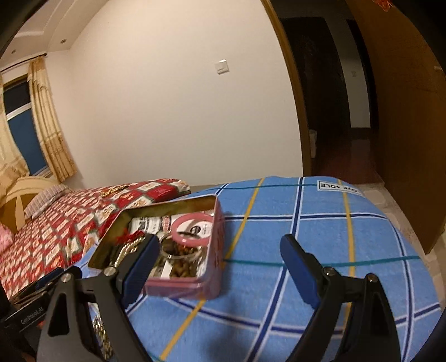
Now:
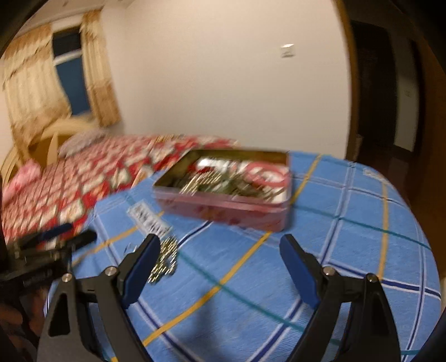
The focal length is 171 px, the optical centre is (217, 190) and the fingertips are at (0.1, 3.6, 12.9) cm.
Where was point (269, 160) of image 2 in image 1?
[200, 208]
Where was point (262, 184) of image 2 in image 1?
[190, 244]
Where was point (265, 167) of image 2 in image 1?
[195, 218]
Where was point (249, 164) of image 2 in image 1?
[177, 220]
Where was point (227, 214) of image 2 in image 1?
[153, 290]
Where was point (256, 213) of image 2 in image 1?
[180, 289]
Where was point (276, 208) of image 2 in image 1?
[196, 283]
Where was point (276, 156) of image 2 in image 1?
[205, 202]
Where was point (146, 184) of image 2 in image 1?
[87, 258]
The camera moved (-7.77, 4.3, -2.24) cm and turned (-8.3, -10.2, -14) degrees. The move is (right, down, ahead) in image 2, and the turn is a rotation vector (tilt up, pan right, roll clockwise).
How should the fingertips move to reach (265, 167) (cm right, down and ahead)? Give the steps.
In image 1: (195, 218)
Lens distortion: small
With the camera's turn undone = (195, 218) rotated by (8.3, 10.2, 14) degrees = (222, 191)
Disparity in x = 222 - 265 = -43 px
Pixels from centre = 222 - 217 = 5 px
Depth = (focal length * move right - pixels from centre * move ahead) / disparity = (171 * (-7.77) - 5 * (-2.24)) / (-43) = (-1328.67 - (-11.2)) / (-43) = -1317.47 / (-43) = 30.6 cm
Right of the camera: about 8.9 cm
Down from the camera: about -4.2 cm
Offset = (right, down, depth) - fingertips = (8.9, -4.2, 30.6) - (0.1, 3.6, 12.9) = (8.8, -7.8, 17.7) cm
If I closed now, would that point be between the fingertips? no
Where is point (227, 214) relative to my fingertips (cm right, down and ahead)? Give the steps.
In image 1: (153, 290)
Lens distortion: too large to triangulate
Estimated depth: about 21.4 cm
Right of the camera = (x - centre x) * depth / focal length = (227 - 217) * 21.4 / 171 = 1.3 cm
Down from the camera = (y - centre y) * depth / focal length = (214 - 190) * 21.4 / 171 = 3.0 cm
Offset = (right, down, depth) - fingertips = (1.3, 3.0, 21.4) - (0.1, 3.6, 12.9) = (1.2, -0.6, 8.5) cm
If I closed now, would that point be between the fingertips? no
